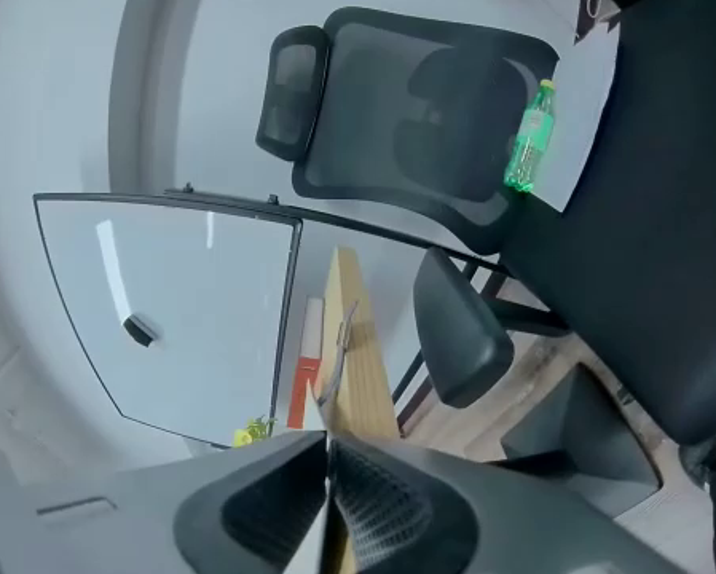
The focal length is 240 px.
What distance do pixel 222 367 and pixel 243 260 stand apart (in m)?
0.421

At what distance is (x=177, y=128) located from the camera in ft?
1.983

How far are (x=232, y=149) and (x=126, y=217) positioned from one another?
386 mm

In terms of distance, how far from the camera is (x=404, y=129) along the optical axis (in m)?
0.503

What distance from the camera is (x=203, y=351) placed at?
2.224ft

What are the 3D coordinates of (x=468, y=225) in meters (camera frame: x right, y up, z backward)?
(0.242, 0.136, -0.513)

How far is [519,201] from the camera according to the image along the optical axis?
468 mm

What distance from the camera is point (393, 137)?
1.704ft

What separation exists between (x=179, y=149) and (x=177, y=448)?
222.1 centimetres

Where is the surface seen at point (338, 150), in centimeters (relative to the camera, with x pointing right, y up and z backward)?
(-4.3, 34.9, -58.2)

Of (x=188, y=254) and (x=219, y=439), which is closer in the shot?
(x=188, y=254)

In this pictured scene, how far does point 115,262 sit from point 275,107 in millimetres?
630

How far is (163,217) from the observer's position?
1.558 feet

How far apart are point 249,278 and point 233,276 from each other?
4.3 centimetres

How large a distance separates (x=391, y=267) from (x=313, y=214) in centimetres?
42.9

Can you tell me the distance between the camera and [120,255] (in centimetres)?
49.5

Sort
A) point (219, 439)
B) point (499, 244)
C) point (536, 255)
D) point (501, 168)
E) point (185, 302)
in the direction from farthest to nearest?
point (219, 439), point (185, 302), point (499, 244), point (501, 168), point (536, 255)

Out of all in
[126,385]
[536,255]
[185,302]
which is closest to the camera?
[536,255]

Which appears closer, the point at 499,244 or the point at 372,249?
the point at 499,244

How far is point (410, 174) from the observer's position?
52.7cm

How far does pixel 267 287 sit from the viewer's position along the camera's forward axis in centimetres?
59.3

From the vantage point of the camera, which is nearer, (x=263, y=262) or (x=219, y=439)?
(x=263, y=262)

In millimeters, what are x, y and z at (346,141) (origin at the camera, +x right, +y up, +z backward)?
(-21, 367, -567)
